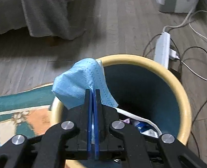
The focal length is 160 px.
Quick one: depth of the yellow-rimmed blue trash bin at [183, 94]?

about 27.5 centimeters

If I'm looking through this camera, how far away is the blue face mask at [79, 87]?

about 13.0 centimeters

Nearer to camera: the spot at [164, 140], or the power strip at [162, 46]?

the spot at [164, 140]

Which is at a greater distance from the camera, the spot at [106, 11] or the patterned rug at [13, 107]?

the spot at [106, 11]

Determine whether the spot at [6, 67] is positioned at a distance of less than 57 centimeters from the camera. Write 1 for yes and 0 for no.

0

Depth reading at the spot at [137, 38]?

about 70.6 centimeters

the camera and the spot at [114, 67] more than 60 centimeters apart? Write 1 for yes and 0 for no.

0

